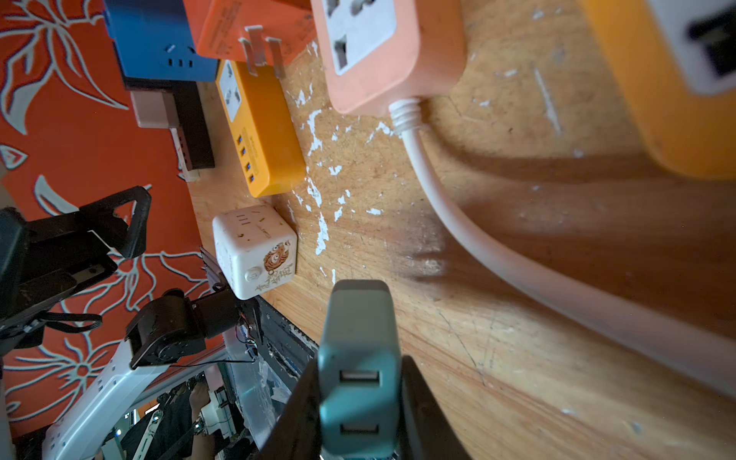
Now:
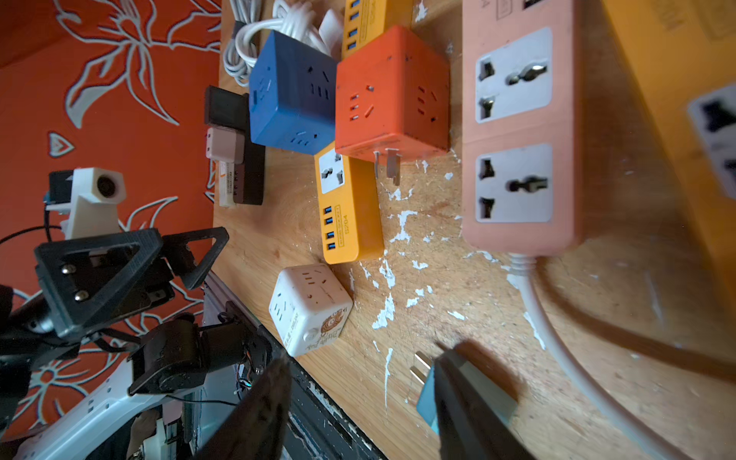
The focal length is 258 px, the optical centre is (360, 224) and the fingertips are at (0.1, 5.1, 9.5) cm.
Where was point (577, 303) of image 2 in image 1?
[472, 147]
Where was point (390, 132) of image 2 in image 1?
out of view
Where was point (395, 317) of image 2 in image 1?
[329, 236]
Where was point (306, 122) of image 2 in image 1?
[163, 28]
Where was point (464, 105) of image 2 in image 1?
out of view
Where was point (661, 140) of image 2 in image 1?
out of view
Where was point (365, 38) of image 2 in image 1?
out of view
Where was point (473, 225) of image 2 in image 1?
[335, 82]
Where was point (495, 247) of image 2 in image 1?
[359, 101]
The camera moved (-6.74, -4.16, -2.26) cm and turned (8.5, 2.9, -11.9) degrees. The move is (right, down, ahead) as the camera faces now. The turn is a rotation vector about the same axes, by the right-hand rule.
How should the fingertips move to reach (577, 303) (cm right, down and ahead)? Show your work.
Match in image 1: (472, 147)
Lens distortion: small
With the camera's turn undone = (472, 147) rotated by (-8.5, -2.9, 11.9) degrees = (463, 210)
Parallax in x = 463 - 577 = -114 px
Pixels from centre = 463 - 360 = 103 px
Depth = (focal length * move right - pixels from centre * move ahead) / parallax = (258 * (-6.74) - 103 * (-2.26)) / (-114) = (-1738.92 - (-232.78)) / (-114) = -1506.14 / (-114) = 13.2 cm
Right of the camera ~ 11.1 cm
Down from the camera ~ 3.8 cm
Offset = (right, down, depth) - fingertips = (11.1, 3.8, 13.2) - (0.1, 5.1, 9.5) = (11.0, -1.3, 3.7) cm
If I closed now, would that point be between the fingertips? no
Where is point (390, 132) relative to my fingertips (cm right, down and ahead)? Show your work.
Match in image 1: out of view, so can't triangulate
Depth by eye ~ 14.7 cm
Right of the camera ~ 1.7 cm
Down from the camera ~ -4.9 cm
Offset = (right, down, depth) - fingertips = (1.7, -4.9, 14.7) - (0.1, 5.1, 9.5) = (1.6, -10.0, 5.2) cm
If I closed now, would that point be between the fingertips? no
